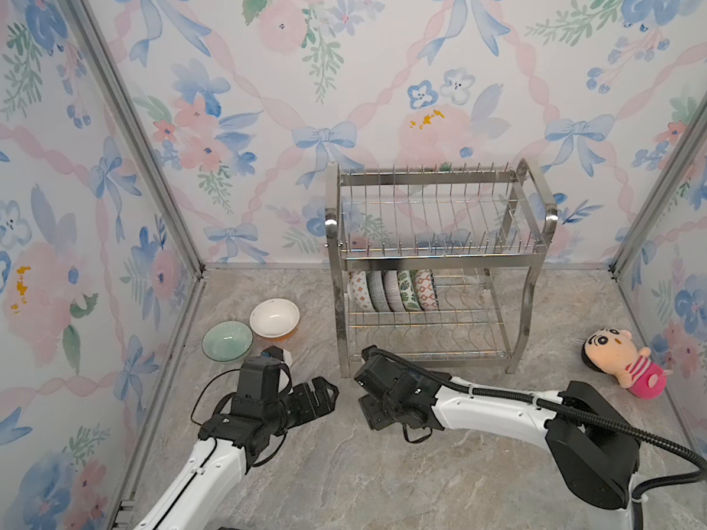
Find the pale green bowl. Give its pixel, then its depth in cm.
(225, 341), 104.0 cm
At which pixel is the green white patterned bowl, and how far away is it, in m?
(359, 283), 1.022 m
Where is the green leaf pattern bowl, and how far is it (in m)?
(407, 293), 1.020 m
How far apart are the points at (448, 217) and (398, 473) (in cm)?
64.3
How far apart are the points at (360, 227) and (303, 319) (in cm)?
28.7
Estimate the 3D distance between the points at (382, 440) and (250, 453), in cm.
36.7
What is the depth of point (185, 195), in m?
1.10
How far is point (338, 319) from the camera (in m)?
0.89
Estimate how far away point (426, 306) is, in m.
1.04
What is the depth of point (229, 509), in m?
0.83
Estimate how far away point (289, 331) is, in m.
1.02
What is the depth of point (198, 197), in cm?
109.6
